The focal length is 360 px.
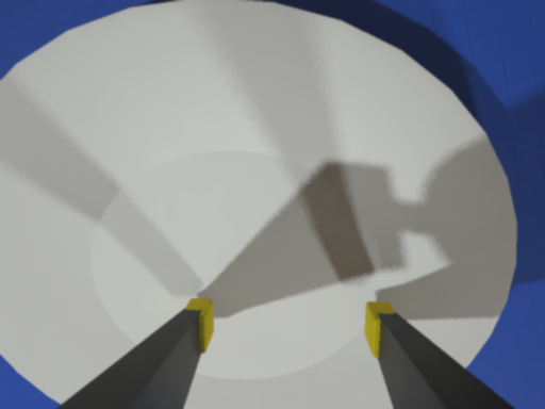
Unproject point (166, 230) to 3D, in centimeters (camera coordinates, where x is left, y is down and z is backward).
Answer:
(4.2, 1.0, -14.4)

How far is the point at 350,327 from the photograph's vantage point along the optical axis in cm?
16.9

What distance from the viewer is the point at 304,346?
175 millimetres

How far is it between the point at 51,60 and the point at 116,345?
0.129 meters

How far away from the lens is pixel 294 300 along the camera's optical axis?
0.528ft

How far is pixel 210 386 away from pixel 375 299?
9.6 centimetres

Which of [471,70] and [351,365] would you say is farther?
[351,365]

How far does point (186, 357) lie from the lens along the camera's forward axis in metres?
0.124

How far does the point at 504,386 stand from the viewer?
19.5cm

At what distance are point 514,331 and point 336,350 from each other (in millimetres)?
86

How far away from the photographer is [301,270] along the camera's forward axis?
153mm

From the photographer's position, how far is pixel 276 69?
0.348 feet

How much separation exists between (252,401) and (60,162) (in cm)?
14.7

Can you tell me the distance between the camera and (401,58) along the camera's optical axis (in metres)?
0.101

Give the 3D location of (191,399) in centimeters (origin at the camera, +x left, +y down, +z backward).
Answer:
(4.2, 10.1, -18.6)

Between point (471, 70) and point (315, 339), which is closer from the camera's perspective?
point (471, 70)

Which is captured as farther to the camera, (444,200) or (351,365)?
(351,365)

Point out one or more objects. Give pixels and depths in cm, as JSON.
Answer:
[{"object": "plate", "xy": [242, 202], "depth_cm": 13.8}]
